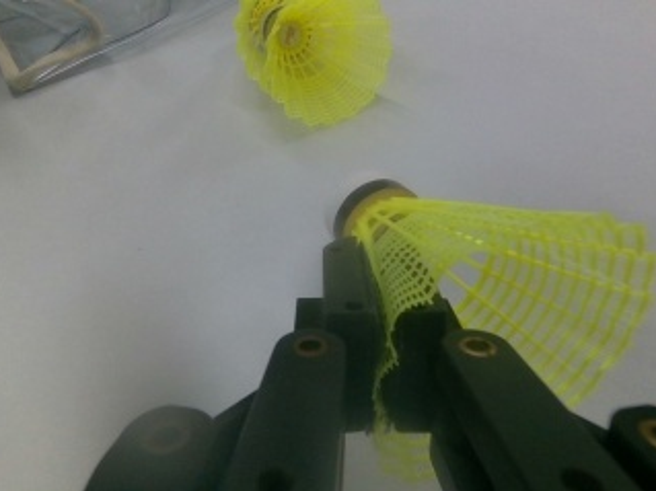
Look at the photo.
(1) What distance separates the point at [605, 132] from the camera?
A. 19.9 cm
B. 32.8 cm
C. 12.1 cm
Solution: A
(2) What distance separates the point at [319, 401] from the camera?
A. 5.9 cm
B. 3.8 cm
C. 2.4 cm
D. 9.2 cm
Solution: A
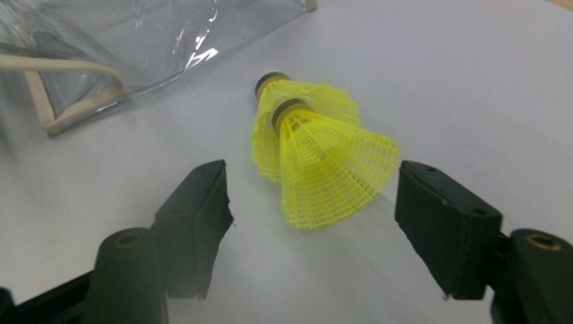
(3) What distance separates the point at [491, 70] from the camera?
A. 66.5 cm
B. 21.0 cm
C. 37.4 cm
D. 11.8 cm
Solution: B
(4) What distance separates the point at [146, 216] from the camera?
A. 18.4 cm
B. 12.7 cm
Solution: A
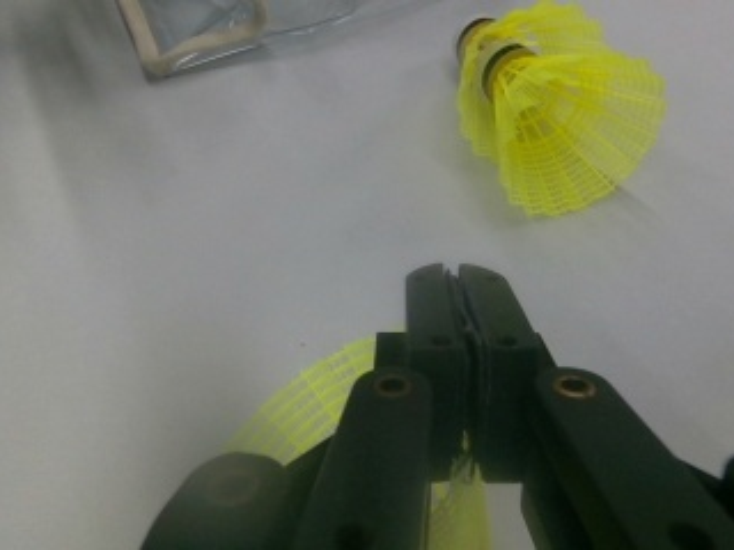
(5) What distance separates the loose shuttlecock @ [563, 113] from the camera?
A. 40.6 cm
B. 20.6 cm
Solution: B
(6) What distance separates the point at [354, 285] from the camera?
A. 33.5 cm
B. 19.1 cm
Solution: B
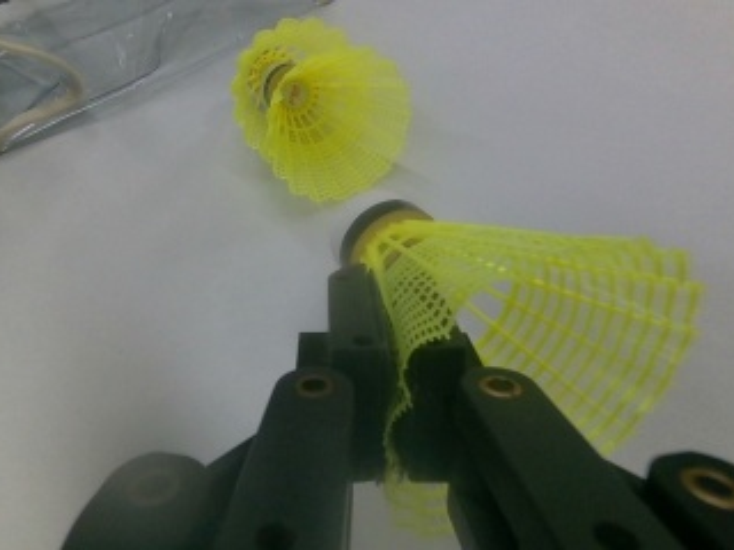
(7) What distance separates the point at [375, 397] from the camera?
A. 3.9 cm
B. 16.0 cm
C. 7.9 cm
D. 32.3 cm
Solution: C
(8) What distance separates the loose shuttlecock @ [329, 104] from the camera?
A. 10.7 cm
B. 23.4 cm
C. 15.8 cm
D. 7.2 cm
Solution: B
